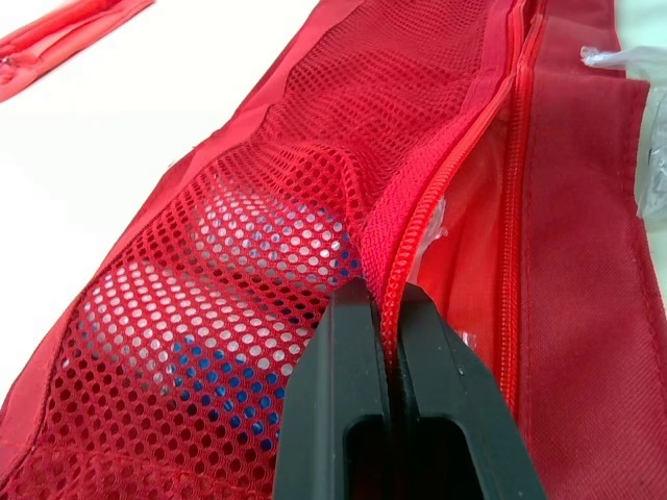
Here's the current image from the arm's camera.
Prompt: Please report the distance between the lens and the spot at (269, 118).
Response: Close to 6 in.

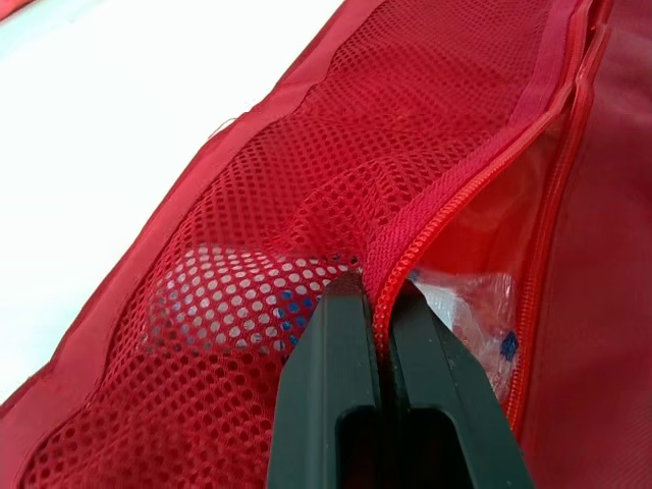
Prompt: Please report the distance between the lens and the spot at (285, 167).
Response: Close to 5 in.

